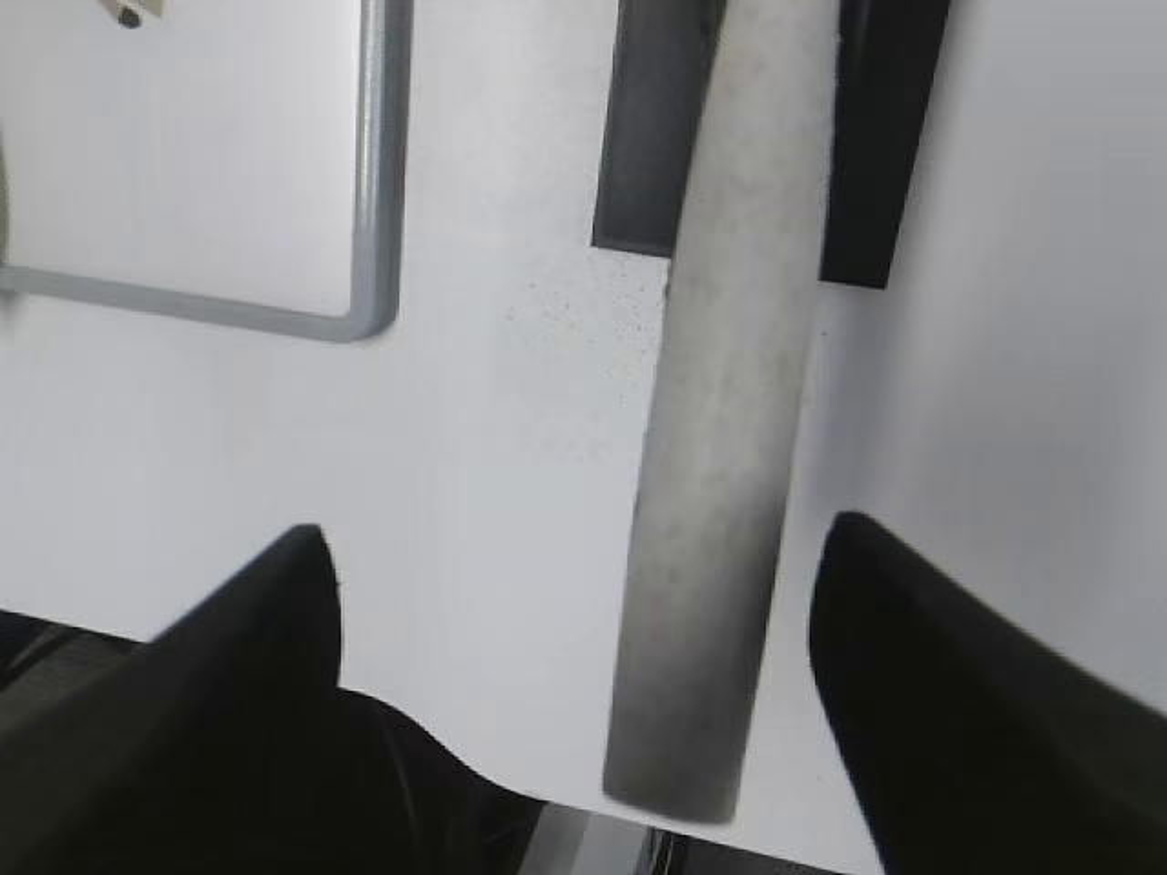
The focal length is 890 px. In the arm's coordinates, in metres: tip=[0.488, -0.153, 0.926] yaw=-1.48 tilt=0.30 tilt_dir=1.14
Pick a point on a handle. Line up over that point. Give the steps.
Handle: at (721, 458)
Where the gripper would land: (697, 362)
Offset right in the picture ≈ 0.018 m
Offset up in the picture ≈ 0.023 m (measured in the arm's xy plane; from this camera angle, the point appears below the landing spot)
Picture right, in the arm's axes = (cos(yaw), sin(yaw)) = (cos(-1.48), sin(-1.48)) = (0.091, -0.996)
Picture up, in the arm's axes = (-sin(yaw), cos(yaw)) = (0.996, 0.091)
Move = offset right · picture right + offset up · picture up = 0.018 · (0.091, -0.996) + 0.023 · (0.996, 0.091) = (0.025, -0.016) m
New position = tip + move = (0.488, -0.153) + (0.025, -0.016) = (0.513, -0.169) m
Length of the move = √(0.025² + (-0.016)²) = 0.030 m
Lined up to begin with (within 0.02 m)? 0.030 ≥ 0.02, so no
